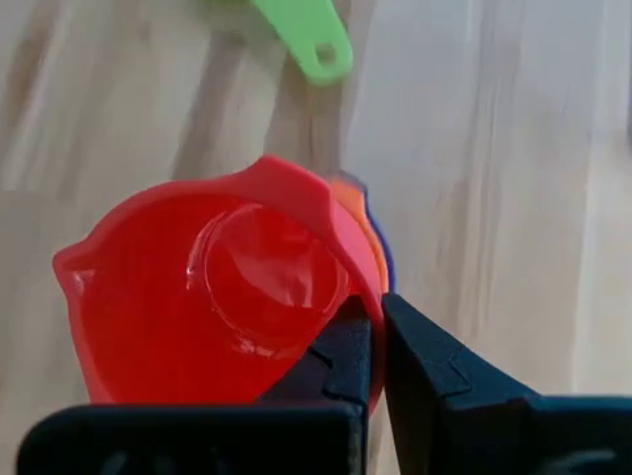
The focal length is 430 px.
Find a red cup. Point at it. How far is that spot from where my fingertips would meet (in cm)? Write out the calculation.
Where the fingertips would meet: pixel (376, 311), depth ~ 10.9 cm
Red cup: pixel (213, 271), depth ~ 13.2 cm
Ahead = object depth - fingertip depth = 13.2 - 10.9 = 2.3 cm
Right of the fingertips ~ -4.8 cm
Down from the fingertips ~ -0.8 cm
Distance = sqrt(ahead**2 + right**2 + down**2) = sqrt(2.3**2 + (-4.8)**2 + (-0.8)**2) = 5.4 cm
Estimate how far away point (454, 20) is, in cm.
25.1
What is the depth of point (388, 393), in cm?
9.0
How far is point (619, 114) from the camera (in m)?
0.24
